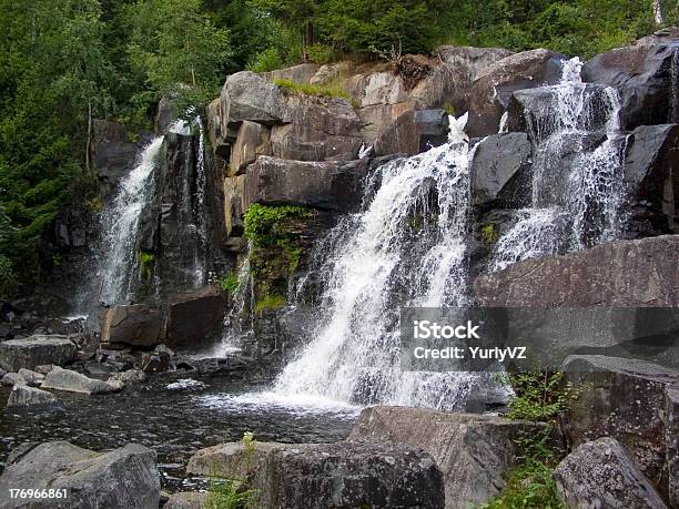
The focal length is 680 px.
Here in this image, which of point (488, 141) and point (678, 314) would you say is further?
point (488, 141)

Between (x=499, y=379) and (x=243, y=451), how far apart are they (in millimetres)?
2626

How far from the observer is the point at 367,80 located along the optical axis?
906 inches

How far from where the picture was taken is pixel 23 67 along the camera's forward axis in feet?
79.4

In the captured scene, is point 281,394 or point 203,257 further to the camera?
point 203,257

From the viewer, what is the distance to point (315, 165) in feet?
59.5

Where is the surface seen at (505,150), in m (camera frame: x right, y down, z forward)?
(3.63, -2.28, 14.80)

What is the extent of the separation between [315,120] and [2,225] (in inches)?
387

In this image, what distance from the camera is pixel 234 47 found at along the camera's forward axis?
107 ft

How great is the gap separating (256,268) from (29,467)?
1223cm

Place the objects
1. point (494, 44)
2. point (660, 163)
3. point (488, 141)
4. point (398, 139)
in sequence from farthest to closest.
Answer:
1. point (494, 44)
2. point (398, 139)
3. point (488, 141)
4. point (660, 163)

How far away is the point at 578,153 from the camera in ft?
46.3

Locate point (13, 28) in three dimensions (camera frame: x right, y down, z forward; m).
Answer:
(-12.02, -8.36, 24.98)

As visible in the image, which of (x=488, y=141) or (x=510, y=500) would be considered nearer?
(x=510, y=500)

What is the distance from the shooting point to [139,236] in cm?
2125

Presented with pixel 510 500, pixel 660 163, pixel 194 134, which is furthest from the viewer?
pixel 194 134

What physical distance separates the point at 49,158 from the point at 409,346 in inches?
655

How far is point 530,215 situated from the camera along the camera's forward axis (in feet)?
43.9

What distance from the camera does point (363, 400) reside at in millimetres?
11969

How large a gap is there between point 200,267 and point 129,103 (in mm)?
12998

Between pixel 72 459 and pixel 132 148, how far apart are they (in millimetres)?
21233

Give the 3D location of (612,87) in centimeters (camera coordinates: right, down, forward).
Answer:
(655, -401, 1620)

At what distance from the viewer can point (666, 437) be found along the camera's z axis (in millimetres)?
4387
